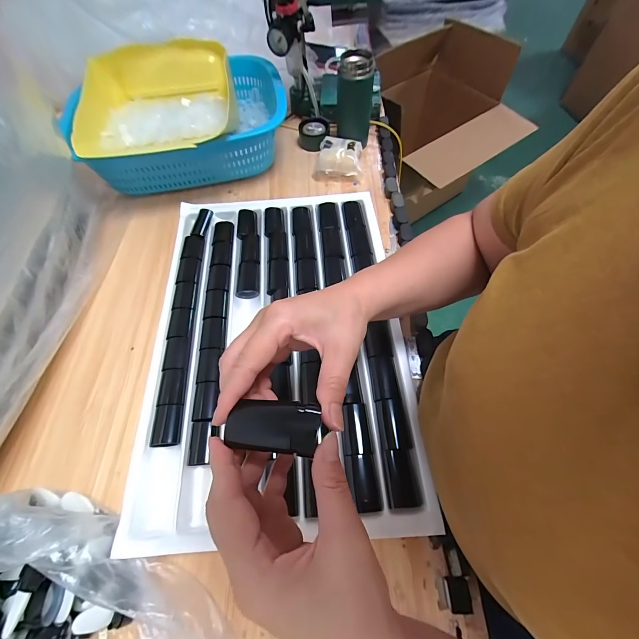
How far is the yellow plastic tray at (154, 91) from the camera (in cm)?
57.1
